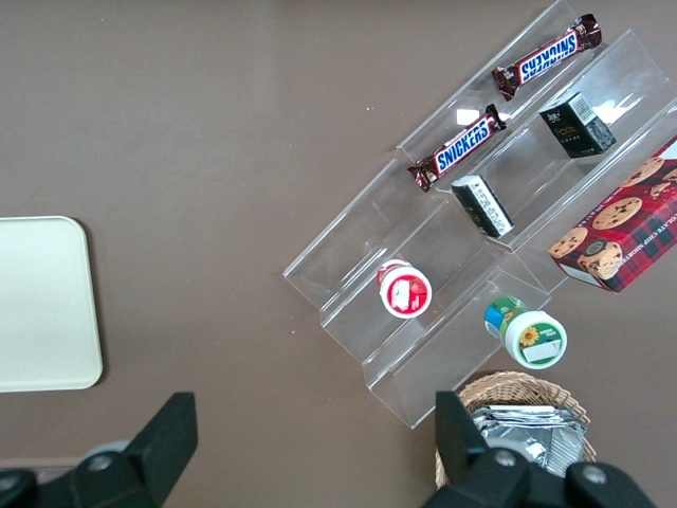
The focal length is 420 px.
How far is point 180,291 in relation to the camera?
1.970ft

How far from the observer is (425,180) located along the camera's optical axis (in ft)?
1.669

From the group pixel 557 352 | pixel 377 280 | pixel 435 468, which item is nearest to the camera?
pixel 557 352

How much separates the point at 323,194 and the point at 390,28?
9.37 inches

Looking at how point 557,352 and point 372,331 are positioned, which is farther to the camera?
point 372,331

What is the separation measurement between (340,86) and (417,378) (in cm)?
39.8

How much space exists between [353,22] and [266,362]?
1.601ft

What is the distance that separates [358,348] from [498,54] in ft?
1.459

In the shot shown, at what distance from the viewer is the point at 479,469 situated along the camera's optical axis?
3.81 inches

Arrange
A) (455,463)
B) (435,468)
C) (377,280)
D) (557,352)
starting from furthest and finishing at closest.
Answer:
(435,468), (377,280), (557,352), (455,463)

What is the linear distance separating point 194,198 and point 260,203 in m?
0.092

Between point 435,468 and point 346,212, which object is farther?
point 435,468

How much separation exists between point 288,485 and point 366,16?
684mm

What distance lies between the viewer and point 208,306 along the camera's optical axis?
604mm

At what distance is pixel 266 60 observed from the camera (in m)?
0.562

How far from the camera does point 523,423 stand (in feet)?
1.894

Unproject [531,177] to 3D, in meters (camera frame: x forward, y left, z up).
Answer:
(0.589, -0.261, 0.103)

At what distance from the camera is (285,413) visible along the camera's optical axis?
629mm

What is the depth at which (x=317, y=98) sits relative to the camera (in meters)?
0.570

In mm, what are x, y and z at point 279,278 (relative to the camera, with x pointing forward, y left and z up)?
(602, 93, -40)

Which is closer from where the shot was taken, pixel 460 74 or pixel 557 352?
pixel 557 352

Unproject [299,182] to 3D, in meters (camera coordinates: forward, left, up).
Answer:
(0.585, 0.063, 0.095)

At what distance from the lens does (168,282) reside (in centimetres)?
59.8
